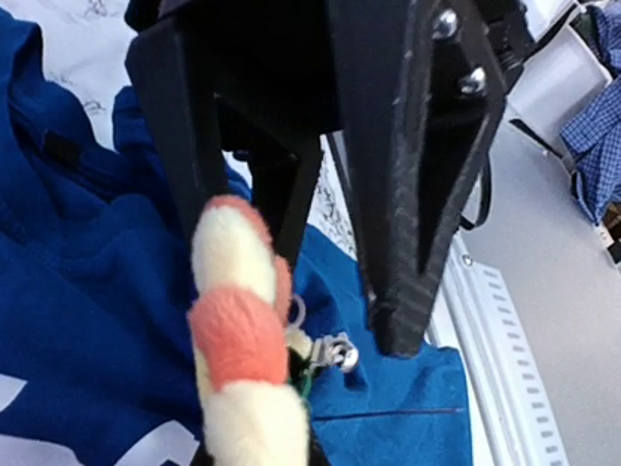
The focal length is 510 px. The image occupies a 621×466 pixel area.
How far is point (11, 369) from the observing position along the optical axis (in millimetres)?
129

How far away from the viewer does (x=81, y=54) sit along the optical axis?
23.4cm

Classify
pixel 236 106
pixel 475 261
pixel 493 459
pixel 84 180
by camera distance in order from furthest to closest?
pixel 475 261 > pixel 493 459 > pixel 84 180 > pixel 236 106

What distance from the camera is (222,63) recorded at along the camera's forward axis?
127mm

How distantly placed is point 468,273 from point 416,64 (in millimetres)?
306

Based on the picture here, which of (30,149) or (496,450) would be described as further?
(496,450)

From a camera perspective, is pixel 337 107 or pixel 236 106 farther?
pixel 337 107

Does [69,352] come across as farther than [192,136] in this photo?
Yes

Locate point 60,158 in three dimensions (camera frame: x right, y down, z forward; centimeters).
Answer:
(-9.2, -2.6, 17.0)

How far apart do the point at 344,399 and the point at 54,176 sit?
142 millimetres

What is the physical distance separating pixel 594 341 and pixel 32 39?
51.7cm

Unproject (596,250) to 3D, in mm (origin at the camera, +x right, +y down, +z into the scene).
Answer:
(394, 33, 628)

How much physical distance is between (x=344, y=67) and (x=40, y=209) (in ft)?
0.410

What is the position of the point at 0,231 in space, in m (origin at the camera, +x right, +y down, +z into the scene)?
(-0.103, 0.002, 0.147)

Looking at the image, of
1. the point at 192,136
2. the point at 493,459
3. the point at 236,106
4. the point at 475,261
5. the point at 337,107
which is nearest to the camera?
the point at 192,136

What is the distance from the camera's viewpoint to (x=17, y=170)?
0.156m

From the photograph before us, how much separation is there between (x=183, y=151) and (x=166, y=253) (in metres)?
0.059

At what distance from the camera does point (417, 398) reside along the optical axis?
233 mm

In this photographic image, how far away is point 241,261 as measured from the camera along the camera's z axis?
0.068 metres

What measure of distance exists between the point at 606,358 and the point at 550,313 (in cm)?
10.7

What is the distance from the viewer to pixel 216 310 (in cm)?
6.2

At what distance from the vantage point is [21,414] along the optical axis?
0.406ft

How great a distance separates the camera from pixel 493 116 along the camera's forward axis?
0.117 meters
